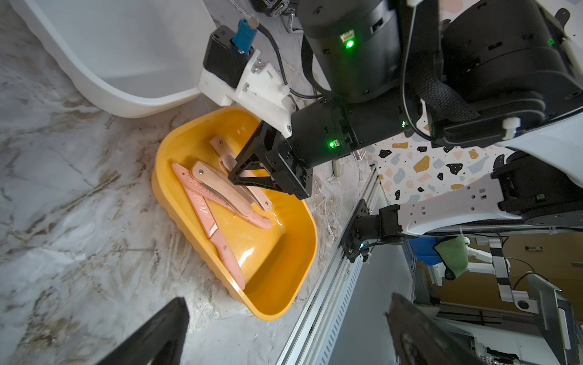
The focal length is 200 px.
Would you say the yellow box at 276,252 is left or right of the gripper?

left

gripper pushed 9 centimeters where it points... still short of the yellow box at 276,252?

yes

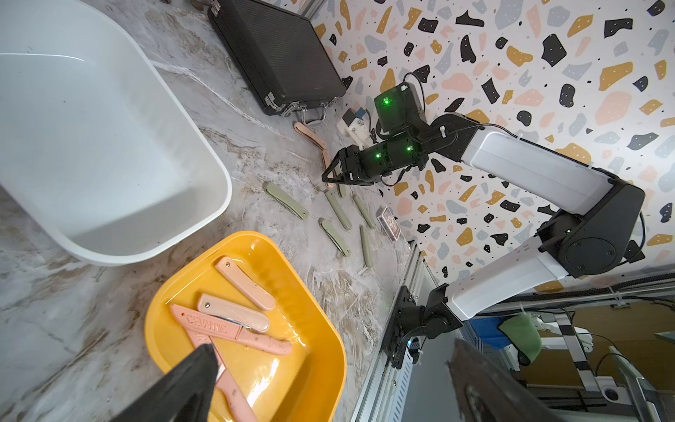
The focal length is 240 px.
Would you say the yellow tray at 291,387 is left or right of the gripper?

left

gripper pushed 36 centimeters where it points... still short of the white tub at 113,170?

no

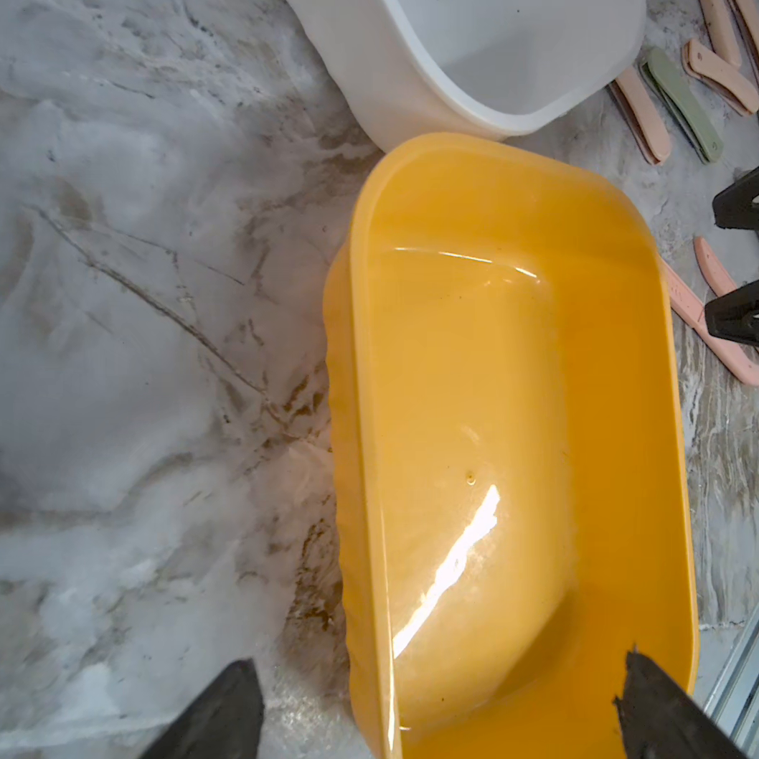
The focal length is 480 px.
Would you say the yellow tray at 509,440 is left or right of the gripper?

right

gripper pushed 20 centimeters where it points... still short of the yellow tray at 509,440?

no

